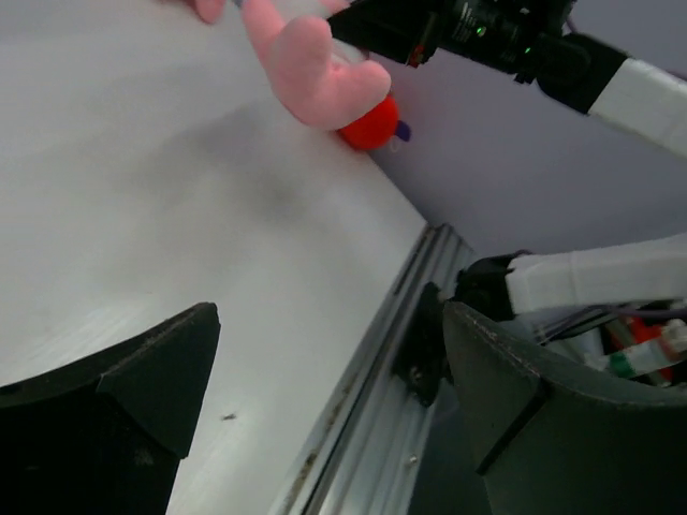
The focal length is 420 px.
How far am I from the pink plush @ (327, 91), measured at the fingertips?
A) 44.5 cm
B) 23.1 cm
B
